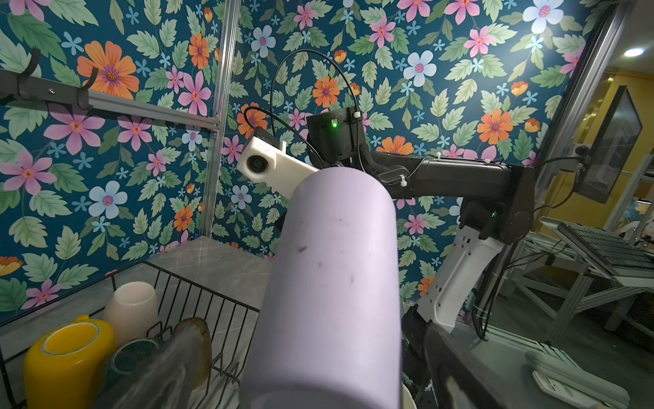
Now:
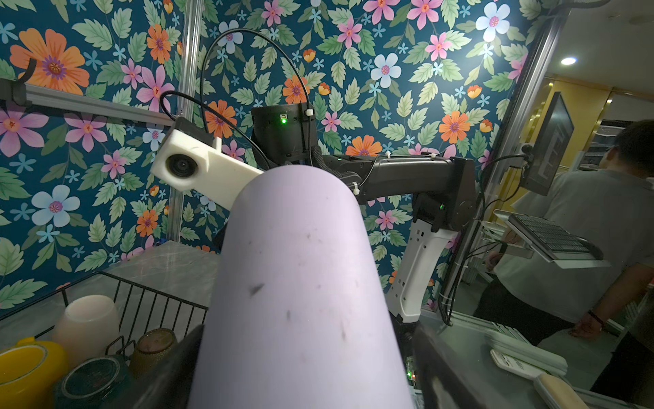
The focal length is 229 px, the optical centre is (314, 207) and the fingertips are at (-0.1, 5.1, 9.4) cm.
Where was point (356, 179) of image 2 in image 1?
[404, 172]
